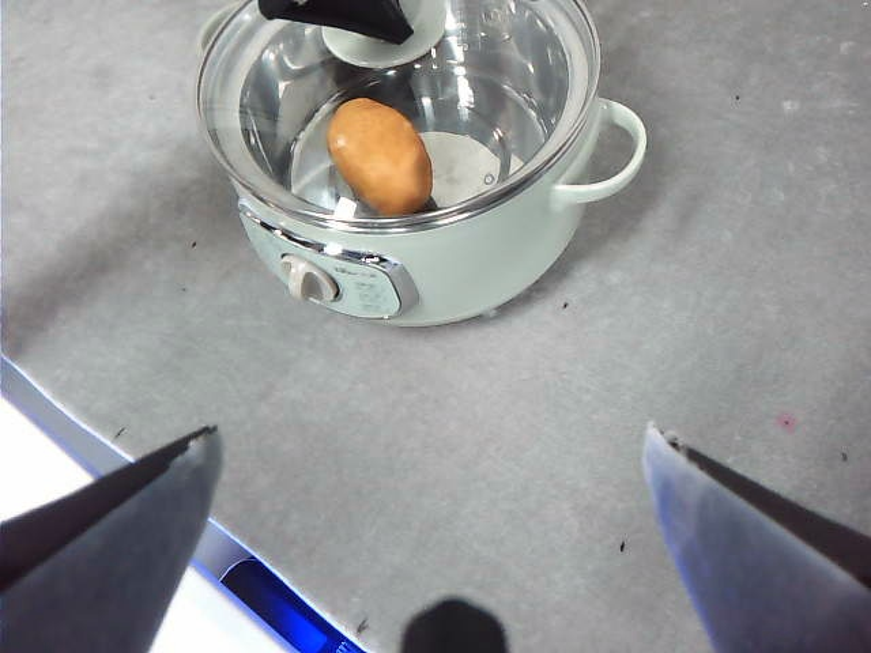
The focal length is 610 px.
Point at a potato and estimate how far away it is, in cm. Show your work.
Position in the image: (379, 155)
Opposite edges: (346, 179), (415, 133)
Apparent size = sqrt((415 - 346)^2 + (179 - 133)^2) = 83 px
True size: about 5.3 cm
Depth = focal length * true size / apparent size = 610 * 5.3 / 83 = 39.0 cm
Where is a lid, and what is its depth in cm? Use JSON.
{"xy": [497, 98], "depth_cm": 46.5}
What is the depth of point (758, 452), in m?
0.386
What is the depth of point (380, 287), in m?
0.359
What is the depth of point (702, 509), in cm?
11.0
